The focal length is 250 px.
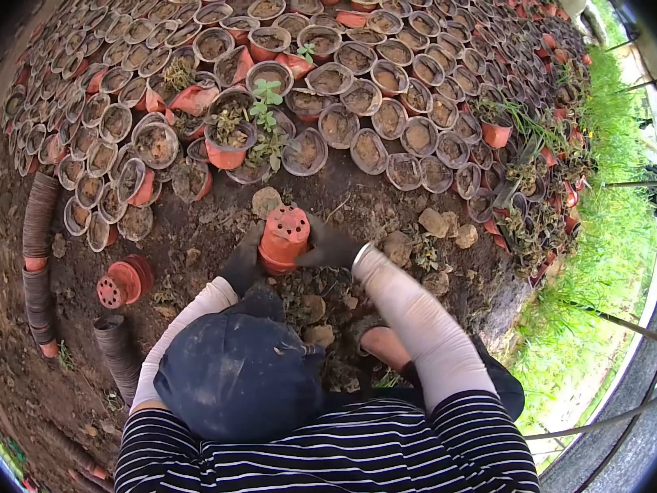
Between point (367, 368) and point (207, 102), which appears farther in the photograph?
point (367, 368)

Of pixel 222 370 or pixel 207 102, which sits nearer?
pixel 222 370

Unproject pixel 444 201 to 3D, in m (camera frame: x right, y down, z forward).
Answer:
(0.321, -0.125, 0.643)

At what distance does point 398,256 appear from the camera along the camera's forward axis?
55.2 centimetres

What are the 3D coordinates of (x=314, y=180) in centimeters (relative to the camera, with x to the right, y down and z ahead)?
(-3.2, -15.3, 57.3)

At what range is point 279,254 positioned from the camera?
0.432m

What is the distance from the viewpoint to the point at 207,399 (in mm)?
147

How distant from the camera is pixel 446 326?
1.025ft

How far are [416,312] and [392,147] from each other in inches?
16.85

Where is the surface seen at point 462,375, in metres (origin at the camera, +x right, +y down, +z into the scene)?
(0.164, 0.156, 0.248)

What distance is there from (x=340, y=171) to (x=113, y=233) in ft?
1.928

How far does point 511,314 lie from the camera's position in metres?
0.813

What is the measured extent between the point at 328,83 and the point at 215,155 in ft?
1.008

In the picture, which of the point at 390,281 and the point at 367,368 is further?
the point at 367,368

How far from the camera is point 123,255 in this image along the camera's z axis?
1.604 ft

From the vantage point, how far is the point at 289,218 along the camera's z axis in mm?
415

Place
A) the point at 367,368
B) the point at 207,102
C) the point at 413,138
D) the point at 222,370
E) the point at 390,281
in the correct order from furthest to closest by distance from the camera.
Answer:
1. the point at 367,368
2. the point at 413,138
3. the point at 207,102
4. the point at 390,281
5. the point at 222,370

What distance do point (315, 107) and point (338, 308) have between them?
0.478 meters

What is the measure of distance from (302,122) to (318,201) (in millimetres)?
191

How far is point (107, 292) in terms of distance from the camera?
0.362m

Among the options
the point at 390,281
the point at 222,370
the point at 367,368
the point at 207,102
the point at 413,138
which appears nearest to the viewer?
the point at 222,370

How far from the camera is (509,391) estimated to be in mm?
321

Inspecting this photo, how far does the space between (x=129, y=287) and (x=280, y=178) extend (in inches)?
16.28
